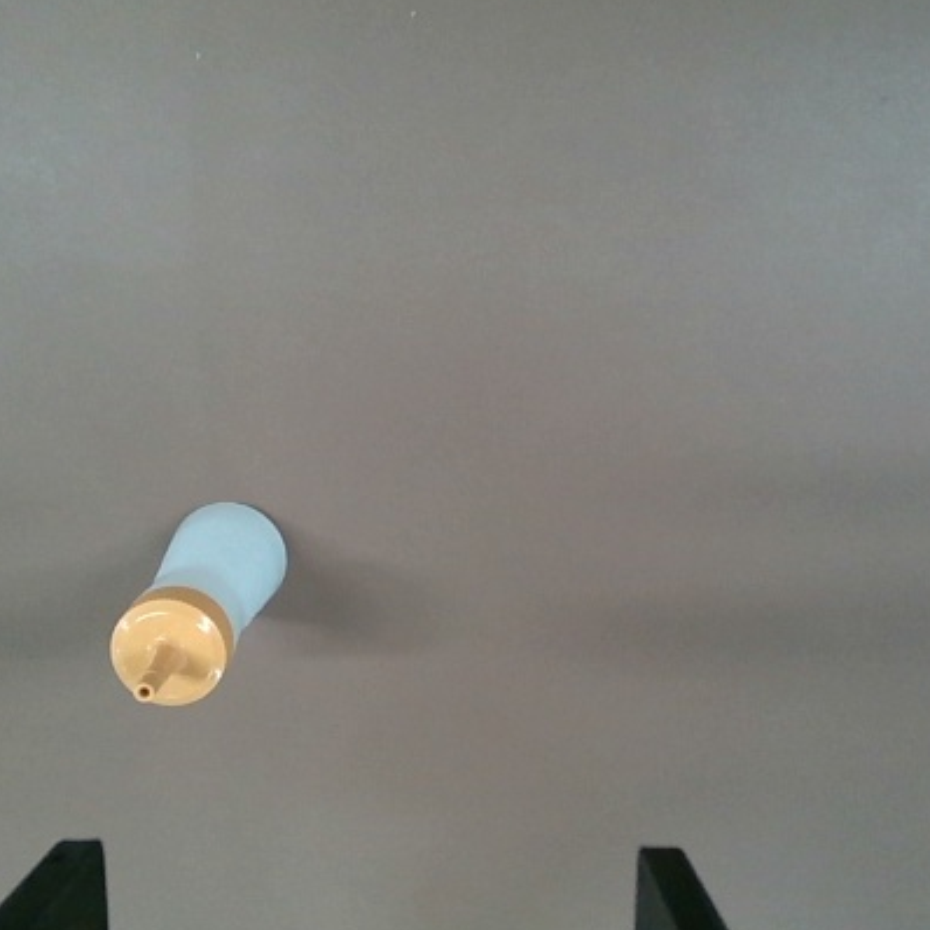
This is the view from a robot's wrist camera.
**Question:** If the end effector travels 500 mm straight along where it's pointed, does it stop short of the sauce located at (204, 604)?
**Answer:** no

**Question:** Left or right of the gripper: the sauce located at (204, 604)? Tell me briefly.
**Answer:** Hmm, left.

